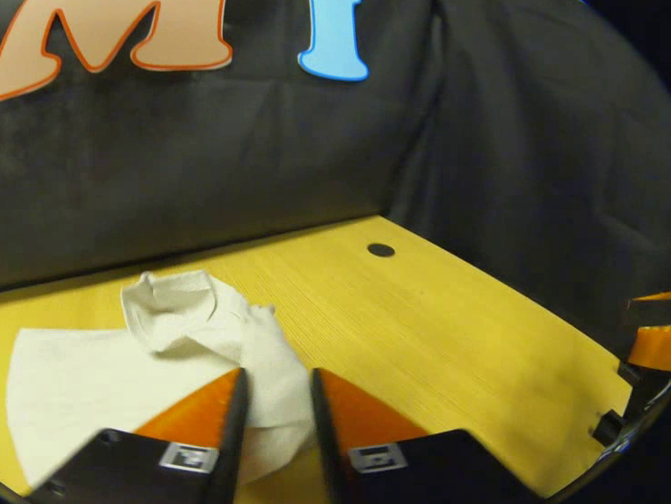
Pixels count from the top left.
**hey which is further back, the yellow wooden table at (427, 327) or the point at (441, 234)**
The point at (441, 234).

**Can you tell me whether the point at (436, 72) or the point at (128, 189) is closer to the camera?**
The point at (128, 189).

**Is the point at (192, 72) further away from the camera than the point at (463, 266)? Answer yes or no.**
No.

**How far is it from the yellow wooden table at (427, 327) over to the point at (128, 189)? Round it.**
17 inches.

**What distance separates the point at (468, 281) from the point at (436, 72)? Round it.**
18 inches.

**Please report the distance between the lens and the point at (110, 189). Round it.**
10 inches.

